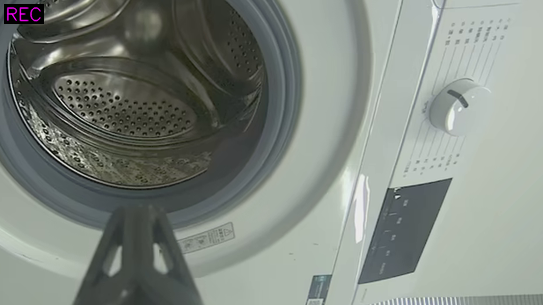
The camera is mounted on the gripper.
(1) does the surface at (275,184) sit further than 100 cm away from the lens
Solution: nope
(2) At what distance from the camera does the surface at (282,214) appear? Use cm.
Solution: 55.4 cm from the camera.
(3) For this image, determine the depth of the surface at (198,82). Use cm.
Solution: The camera is 82.1 cm from the surface at (198,82).
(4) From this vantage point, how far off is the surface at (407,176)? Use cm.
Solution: Maybe 55.9 cm.
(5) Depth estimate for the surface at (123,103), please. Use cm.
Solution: The depth is 81.6 cm.
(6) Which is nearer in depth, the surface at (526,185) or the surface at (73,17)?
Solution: That's the surface at (526,185).
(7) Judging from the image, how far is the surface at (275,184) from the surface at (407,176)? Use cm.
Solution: roughly 15.3 cm
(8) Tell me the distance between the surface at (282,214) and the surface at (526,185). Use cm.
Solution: About 31.7 cm, straight-line.
